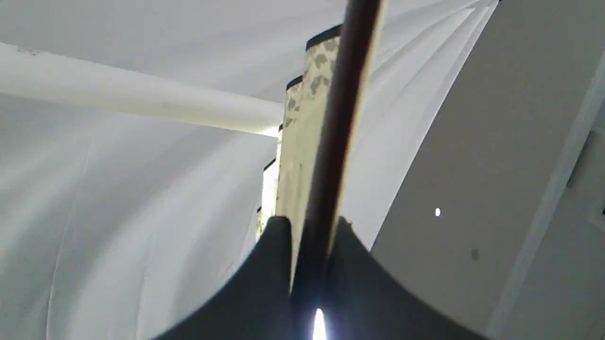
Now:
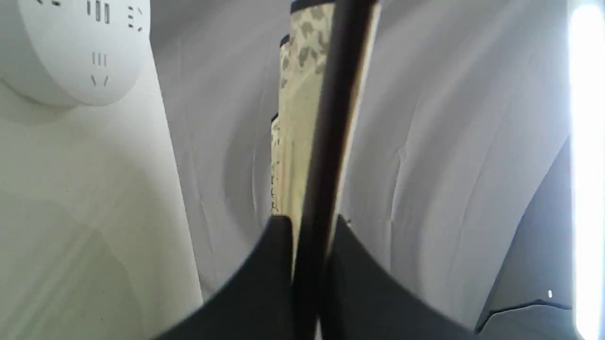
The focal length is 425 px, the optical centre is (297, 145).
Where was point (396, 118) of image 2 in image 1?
[229, 215]
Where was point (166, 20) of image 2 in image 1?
out of view
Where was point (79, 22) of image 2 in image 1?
out of view
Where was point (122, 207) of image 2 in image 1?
out of view
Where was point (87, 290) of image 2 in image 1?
out of view
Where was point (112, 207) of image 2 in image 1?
out of view
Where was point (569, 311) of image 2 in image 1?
out of view
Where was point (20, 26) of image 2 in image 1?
out of view
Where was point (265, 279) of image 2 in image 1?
on the gripper
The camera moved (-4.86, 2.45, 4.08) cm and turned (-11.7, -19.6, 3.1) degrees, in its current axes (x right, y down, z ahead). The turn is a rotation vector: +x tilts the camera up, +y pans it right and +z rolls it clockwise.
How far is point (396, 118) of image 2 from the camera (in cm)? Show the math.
Same point in image 1: (229, 215)
Lens distortion: small
Without the rotation = (229, 215) rotated by (11.7, 19.6, -3.1) degrees = (378, 126)
Parallax in x = 378 − 396 = -18 px
Pixels from centre = 378 − 297 = 81 px
Depth = (focal length × move right − pixels from centre × move ahead) ÷ parallax = (425 × (-4.86) − 81 × 4.08) ÷ (-18) = (-2065.5 − 330.48) ÷ (-18) = -2395.98 ÷ (-18) = 133.1 cm
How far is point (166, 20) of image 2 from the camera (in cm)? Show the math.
Same point in image 1: out of view, so can't triangulate
Depth by eye ≈ 115.4 cm
